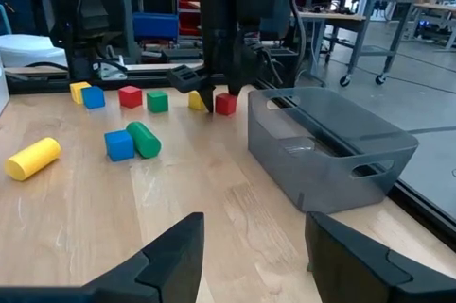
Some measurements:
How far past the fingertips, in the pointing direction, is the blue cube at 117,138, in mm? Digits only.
298
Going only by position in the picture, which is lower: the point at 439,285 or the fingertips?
the point at 439,285
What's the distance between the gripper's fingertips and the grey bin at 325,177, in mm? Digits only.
223
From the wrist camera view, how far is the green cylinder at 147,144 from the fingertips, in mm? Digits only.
328
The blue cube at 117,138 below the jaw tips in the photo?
no
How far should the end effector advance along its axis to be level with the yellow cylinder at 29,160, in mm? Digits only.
244
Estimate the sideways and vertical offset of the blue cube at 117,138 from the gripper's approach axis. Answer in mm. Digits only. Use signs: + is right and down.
(-153, 45)
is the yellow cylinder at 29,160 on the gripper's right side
no
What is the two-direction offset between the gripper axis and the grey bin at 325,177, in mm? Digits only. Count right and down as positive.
(92, 60)
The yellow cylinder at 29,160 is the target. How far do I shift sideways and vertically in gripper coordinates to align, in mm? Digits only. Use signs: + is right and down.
(-242, 58)
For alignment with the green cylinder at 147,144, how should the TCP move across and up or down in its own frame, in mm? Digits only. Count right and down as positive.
(-116, 55)
